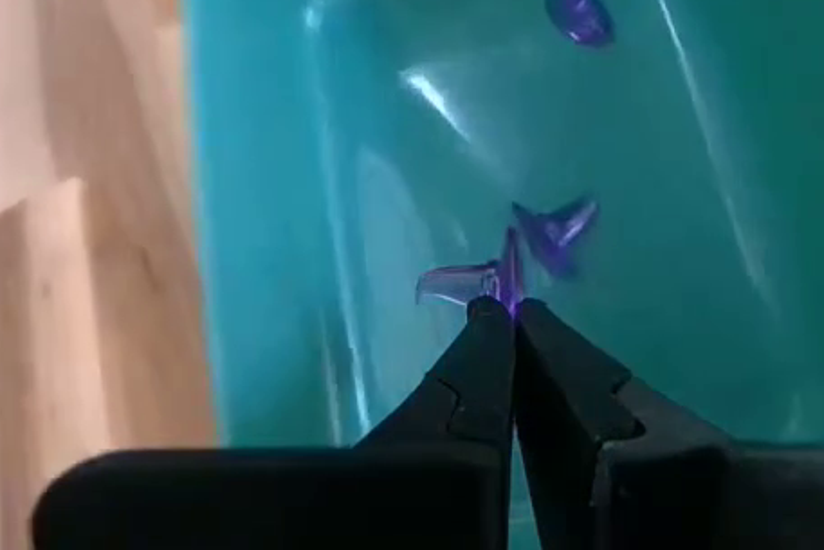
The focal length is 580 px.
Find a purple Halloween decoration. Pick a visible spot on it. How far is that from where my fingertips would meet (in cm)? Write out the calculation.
Where the fingertips would meet: at (518, 323), depth ≈ 10.9 cm
Purple Halloween decoration: at (552, 228), depth ≈ 16.7 cm
Forward = object depth − fingertip depth = 16.7 − 10.9 = 5.8 cm
Right of the fingertips ≈ 1.5 cm
Down from the fingertips ≈ -1.8 cm
Straight-line distance = √(forward² + right² + down²) = √(5.8² + 1.5² + (-1.8)²) = 6.3 cm
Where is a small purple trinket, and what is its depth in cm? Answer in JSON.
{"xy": [577, 9], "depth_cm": 18.5}
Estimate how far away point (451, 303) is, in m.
0.167
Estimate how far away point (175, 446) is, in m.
0.177
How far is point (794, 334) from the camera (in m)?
0.144
